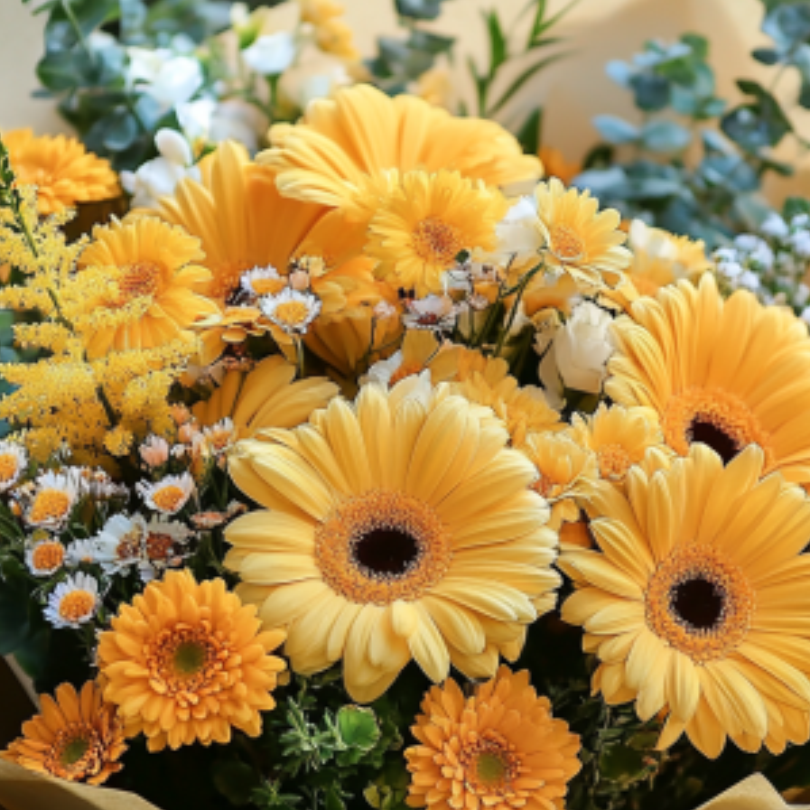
**Let's figure out how wide the yellow gerbera daisy located at <394, 537> is.**
0.095 meters.

**What is the depth value of the yellow gerbera daisy located at <394, 537>?**
0.703 meters.

**For this image, determine the depth of the orange gerbera daisy located at <713, 602>.**
0.717 meters.

